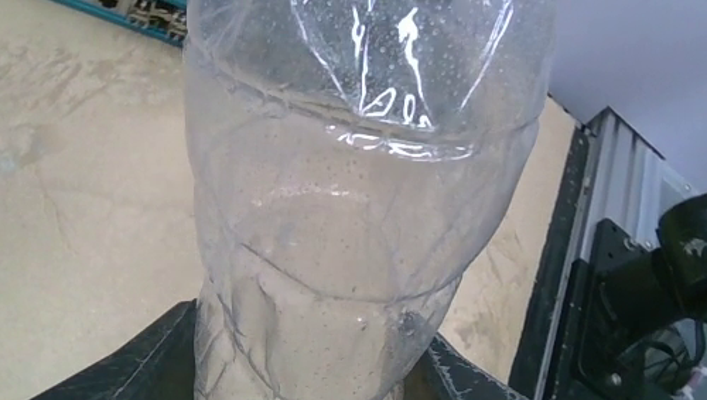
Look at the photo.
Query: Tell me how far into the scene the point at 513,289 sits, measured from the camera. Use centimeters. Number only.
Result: 51.6
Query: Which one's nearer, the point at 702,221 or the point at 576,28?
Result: point at 702,221
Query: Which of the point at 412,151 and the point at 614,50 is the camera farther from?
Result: point at 614,50
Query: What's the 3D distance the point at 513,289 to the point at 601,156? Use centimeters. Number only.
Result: 26.9
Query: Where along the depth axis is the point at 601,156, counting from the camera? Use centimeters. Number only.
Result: 70.4
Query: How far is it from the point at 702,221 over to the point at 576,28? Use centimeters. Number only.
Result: 33.1
